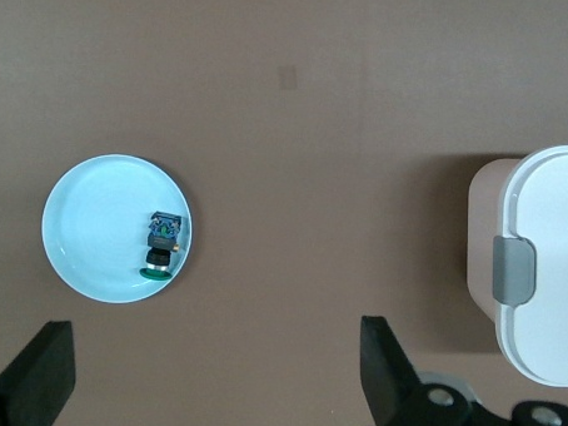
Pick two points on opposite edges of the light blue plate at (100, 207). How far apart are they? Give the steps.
Actual size ≈ 18.4 cm
Edge pixels: (117, 154), (117, 302)
Size in pixels = 302 − 154 = 148 px
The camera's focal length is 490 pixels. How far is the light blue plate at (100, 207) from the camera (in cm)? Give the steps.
Distance from the camera = focal length × actual size / size in pixels = 490 × 18.4 / 148 = 60.9 cm
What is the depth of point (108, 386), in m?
0.62
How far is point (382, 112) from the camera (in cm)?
60.5
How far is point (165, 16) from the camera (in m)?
0.60
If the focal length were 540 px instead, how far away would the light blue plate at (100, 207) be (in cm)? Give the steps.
Distance from the camera = focal length × actual size / size in pixels = 540 × 18.4 / 148 = 67.1 cm
